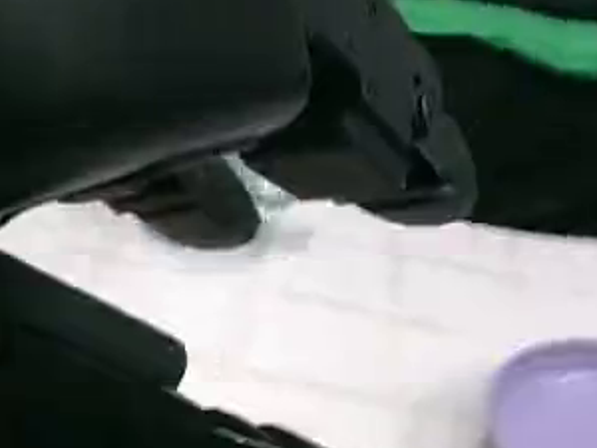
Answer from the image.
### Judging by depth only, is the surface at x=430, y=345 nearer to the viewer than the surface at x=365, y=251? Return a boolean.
true

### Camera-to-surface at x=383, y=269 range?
around 53.1 centimeters

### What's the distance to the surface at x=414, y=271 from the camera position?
around 53.7 centimeters

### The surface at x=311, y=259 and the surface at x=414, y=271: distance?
around 7.3 centimeters

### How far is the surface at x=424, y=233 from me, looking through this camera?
around 60.1 centimeters

